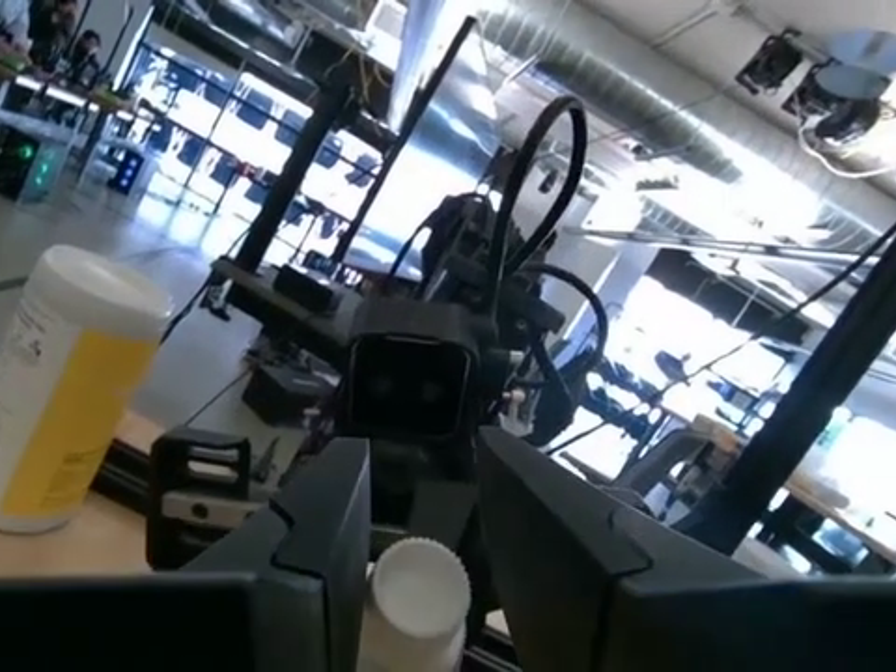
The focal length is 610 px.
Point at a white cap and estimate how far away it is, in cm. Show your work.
Pixel: (415, 615)
Endpoints: (420, 538), (420, 637)
Span in the image = 637 − 538 = 99 px
Real span ≈ 1.6 cm
Depth = focal length × real span / span in the image = 610 × 1.6 / 99 = 9.9 cm
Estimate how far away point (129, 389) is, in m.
0.486
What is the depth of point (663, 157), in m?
4.275
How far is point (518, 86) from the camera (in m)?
4.302
